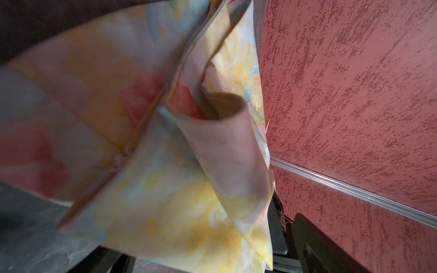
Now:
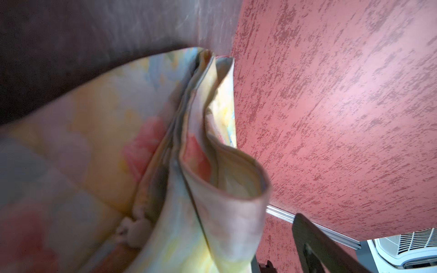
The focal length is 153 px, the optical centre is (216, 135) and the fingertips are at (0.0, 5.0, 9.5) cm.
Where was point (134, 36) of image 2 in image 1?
out of view
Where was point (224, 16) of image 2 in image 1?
out of view
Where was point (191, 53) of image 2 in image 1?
[200, 2]
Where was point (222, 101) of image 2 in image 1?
[235, 55]
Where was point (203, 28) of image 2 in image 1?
out of view
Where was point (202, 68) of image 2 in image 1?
[209, 17]
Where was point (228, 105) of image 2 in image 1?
[244, 59]
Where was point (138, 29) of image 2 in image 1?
out of view
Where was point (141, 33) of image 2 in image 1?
out of view
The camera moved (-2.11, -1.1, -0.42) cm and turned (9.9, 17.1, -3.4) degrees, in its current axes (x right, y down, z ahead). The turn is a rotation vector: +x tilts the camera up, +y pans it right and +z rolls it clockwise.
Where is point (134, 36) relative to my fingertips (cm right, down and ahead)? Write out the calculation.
In image 1: out of view, so can't triangulate
Depth by eye ≈ 8.3 cm
Right of the camera ≈ -4.5 cm
Down from the camera ≈ -5.0 cm
From the fingertips = (right, down, depth) - fingertips = (-4.5, -5.0, 8.3) - (0.0, 5.0, 9.5) = (-4.5, -10.0, -1.2) cm
Between the fingers? no
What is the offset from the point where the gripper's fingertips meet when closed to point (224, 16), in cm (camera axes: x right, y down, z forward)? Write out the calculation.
In image 1: out of view, so can't triangulate
Depth by eye ≈ 23.7 cm
Right of the camera ≈ 1.3 cm
Down from the camera ≈ -17.2 cm
From the fingertips = (right, down, depth) - fingertips = (1.3, -17.2, 23.7) - (0.0, 5.0, 9.5) = (1.3, -22.2, 14.2) cm
Between the fingers? no
